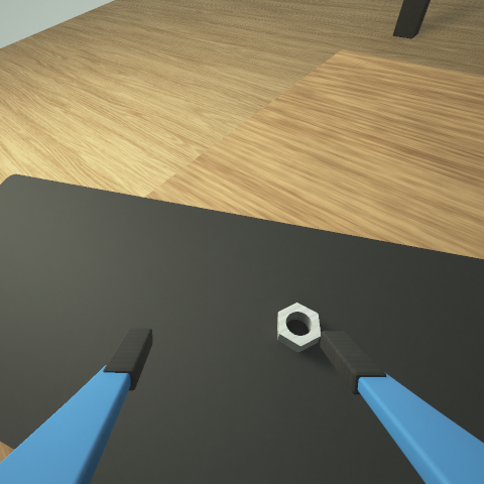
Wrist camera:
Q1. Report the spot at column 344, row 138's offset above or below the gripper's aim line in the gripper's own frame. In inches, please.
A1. up: 4.5

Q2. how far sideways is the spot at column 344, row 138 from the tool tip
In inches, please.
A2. right: 5.3

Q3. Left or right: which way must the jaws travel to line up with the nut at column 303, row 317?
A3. right

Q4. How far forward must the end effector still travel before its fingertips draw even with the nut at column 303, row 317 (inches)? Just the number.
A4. 3.3

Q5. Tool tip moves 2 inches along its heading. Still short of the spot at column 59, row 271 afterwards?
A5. yes

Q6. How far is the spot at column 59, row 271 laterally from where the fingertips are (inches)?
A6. left: 5.7

